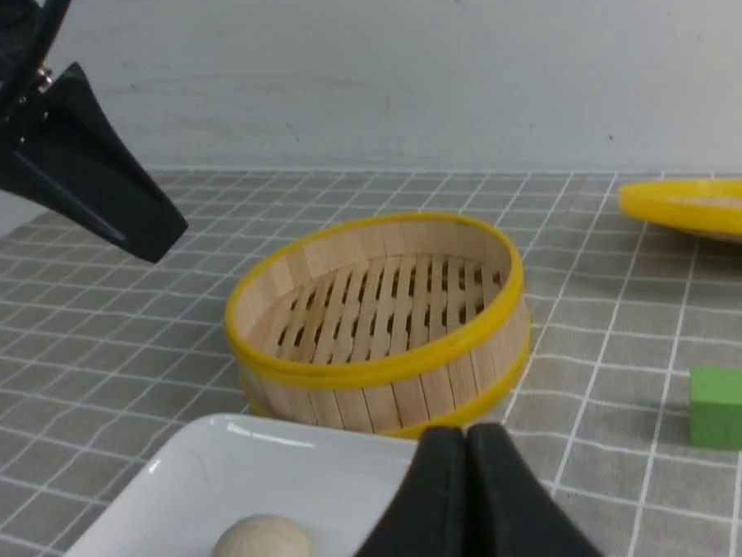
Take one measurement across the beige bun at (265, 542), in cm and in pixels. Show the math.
Real size ≈ 4.6 cm
Opposite edges: (218, 542), (311, 542)
Size in pixels = 311 − 218 = 93 px
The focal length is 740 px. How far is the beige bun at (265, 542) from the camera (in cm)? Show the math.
Depth = focal length × real size / size in pixels = 740 × 4.6 / 93 = 36.6 cm
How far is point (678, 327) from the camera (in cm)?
55.3
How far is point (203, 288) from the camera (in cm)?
70.5
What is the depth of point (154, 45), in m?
0.953
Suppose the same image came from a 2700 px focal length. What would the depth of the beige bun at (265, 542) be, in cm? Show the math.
Depth = focal length × real size / size in pixels = 2700 × 4.6 / 93 = 133.5 cm
